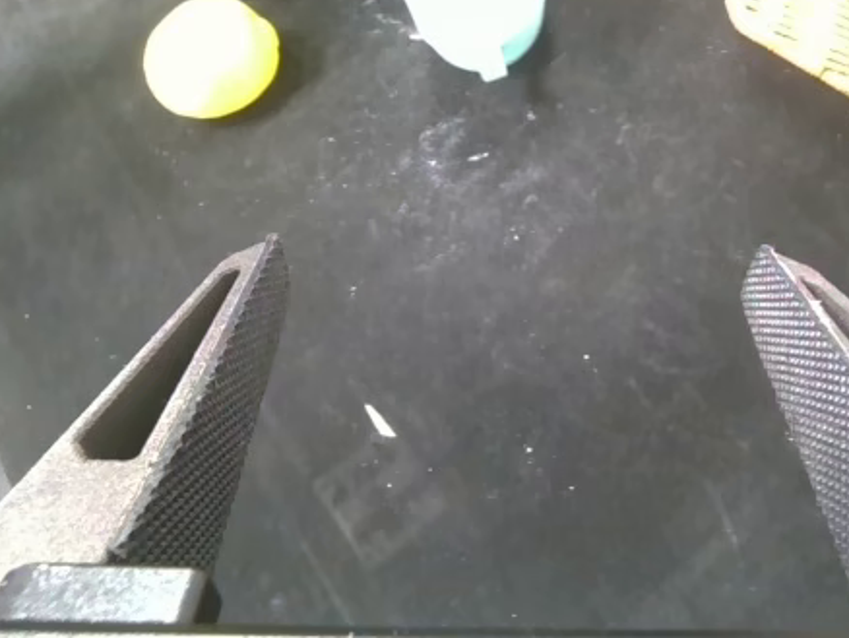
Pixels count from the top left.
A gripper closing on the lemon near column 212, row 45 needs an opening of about 8 cm.
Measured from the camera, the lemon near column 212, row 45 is 37 cm away.
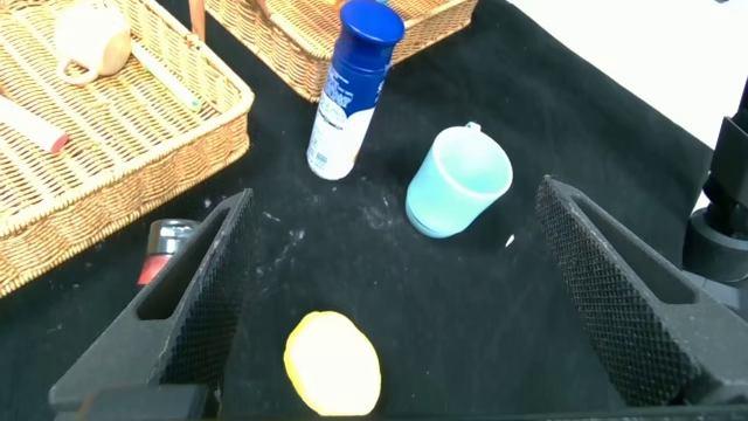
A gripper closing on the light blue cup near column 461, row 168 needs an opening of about 7 cm.
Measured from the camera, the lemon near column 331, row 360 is 26 cm away.
